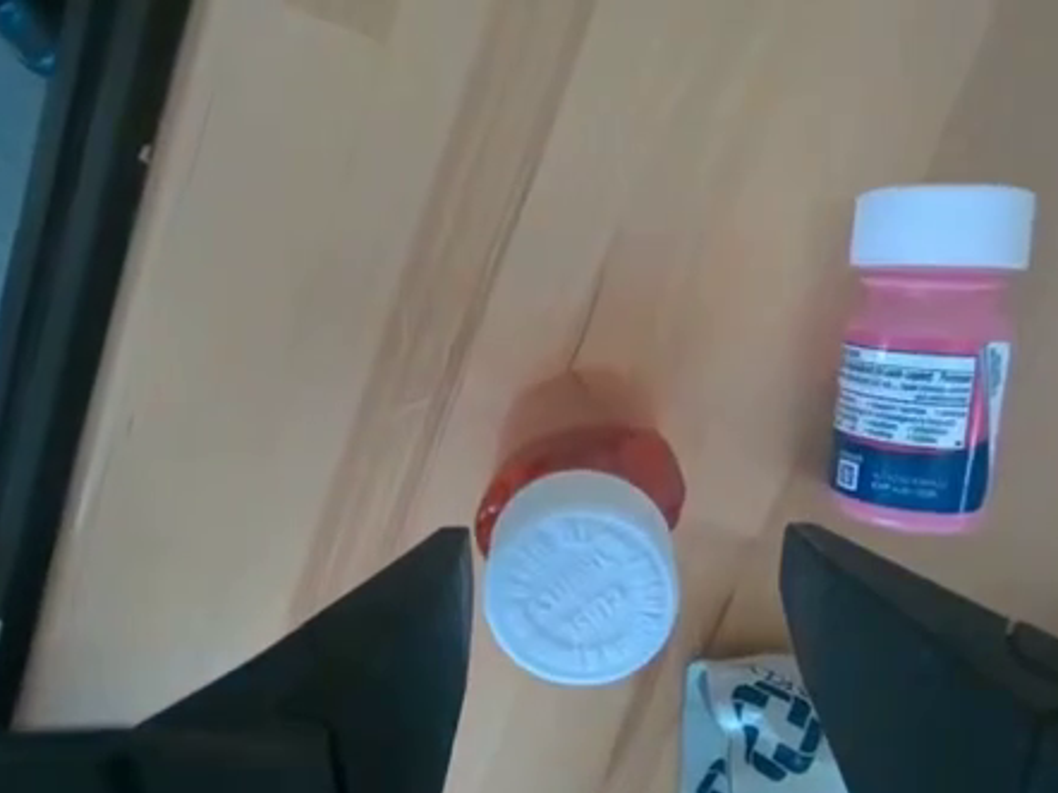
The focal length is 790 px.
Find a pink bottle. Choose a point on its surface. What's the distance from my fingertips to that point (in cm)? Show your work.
Where the fingertips would meet: at (632, 568), depth ≈ 10.9 cm
Pink bottle: at (944, 235), depth ≈ 17.1 cm
Forward = object depth − fingertip depth = 17.1 − 10.9 = 6.2 cm
Right of the fingertips ≈ 7.4 cm
Down from the fingertips ≈ -6.1 cm
Straight-line distance = √(forward² + right² + down²) = √(6.2² + 7.4² + (-6.1)²) = 11.4 cm
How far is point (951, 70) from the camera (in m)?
0.190
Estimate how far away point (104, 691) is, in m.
0.220
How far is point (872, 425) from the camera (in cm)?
18.5
